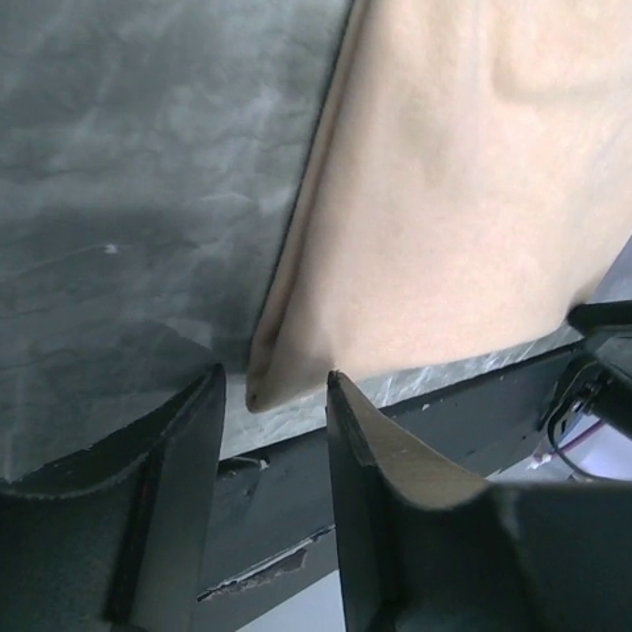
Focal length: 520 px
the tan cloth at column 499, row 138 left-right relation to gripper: right
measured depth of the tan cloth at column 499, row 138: 16.0 centimetres
